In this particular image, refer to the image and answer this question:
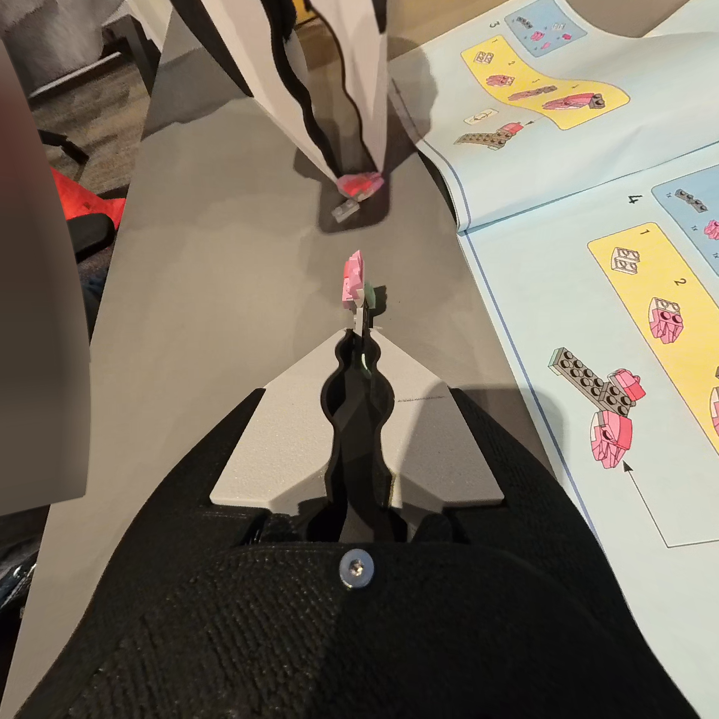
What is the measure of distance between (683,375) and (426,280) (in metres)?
0.112

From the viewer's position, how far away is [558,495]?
0.065 metres

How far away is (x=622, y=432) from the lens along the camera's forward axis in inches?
4.61

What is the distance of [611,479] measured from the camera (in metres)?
0.113

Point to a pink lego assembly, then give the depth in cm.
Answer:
[353,282], 13.1 cm

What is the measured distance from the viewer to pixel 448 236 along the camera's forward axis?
168 mm

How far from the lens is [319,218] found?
0.650 feet

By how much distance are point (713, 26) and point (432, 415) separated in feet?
0.885

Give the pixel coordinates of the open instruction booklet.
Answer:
[583, 233]

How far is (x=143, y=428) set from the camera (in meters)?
0.180

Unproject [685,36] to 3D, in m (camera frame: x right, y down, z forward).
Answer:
(0.151, -0.150, 0.140)

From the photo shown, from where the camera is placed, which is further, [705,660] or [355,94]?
[355,94]

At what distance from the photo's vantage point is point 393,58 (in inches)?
9.20

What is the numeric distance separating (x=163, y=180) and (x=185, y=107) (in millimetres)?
97

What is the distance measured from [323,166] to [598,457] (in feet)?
0.676

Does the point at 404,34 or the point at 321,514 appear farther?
the point at 404,34

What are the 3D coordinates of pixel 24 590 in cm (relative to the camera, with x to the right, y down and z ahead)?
(-28.5, 19.6, 25.6)

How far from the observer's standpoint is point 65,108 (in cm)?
236.2

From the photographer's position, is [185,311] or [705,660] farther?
[185,311]
